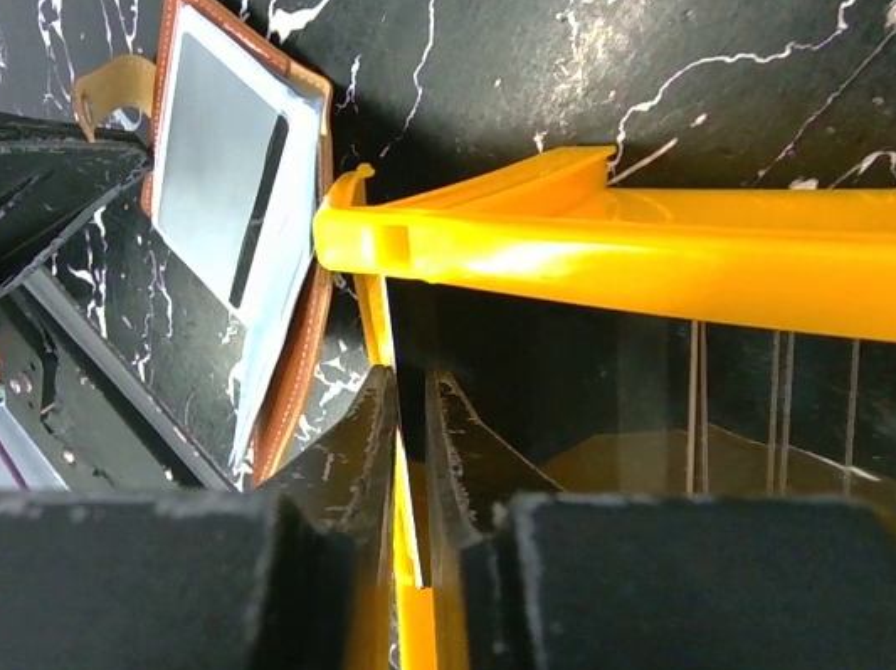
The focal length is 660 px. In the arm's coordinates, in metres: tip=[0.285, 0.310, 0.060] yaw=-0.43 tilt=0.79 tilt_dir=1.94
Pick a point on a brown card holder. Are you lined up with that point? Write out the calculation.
Brown card holder: at (130, 81)
Spot straight below the gripper: (509, 321)
Gap right in the image ~ -0.156 m
Gap up in the image ~ 0.063 m
Image right, in the arm's axes = (cos(yaw), sin(yaw)) = (cos(-0.43), sin(-0.43)) = (0.909, -0.417)
Image up, in the arm's axes = (-sin(yaw), cos(yaw)) = (0.417, 0.909)
Move = gap right * image right + gap up * image up = -0.156 * (0.909, -0.417) + 0.063 * (0.417, 0.909) = (-0.116, 0.122) m
Goal = tip + move = (0.285, 0.310) + (-0.116, 0.122) = (0.169, 0.432) m
Distance to move = sqrt((-0.116)**2 + 0.122**2) = 0.168 m
Lined up (within 0.02 m)? 0.168 >= 0.02, so no
